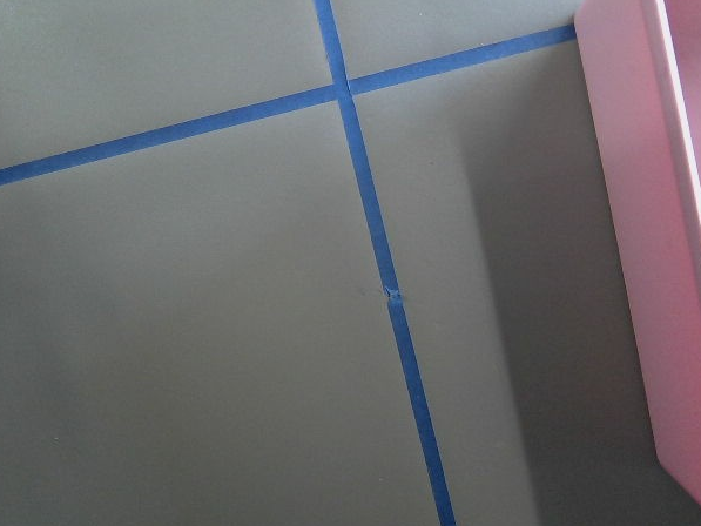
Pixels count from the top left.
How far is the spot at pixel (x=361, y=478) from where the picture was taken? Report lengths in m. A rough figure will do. 0.36 meters
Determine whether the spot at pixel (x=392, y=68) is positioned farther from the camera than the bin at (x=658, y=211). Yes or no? Yes
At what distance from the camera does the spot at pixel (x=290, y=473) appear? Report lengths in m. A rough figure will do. 0.36 meters
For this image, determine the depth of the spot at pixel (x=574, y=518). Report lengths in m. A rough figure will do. 0.36 meters
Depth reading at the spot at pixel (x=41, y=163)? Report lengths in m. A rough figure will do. 0.35 meters
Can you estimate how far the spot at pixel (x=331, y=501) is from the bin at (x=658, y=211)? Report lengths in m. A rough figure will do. 0.26 meters
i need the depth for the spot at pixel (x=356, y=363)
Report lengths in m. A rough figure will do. 0.35 meters
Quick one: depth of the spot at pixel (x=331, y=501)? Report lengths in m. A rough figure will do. 0.36 meters
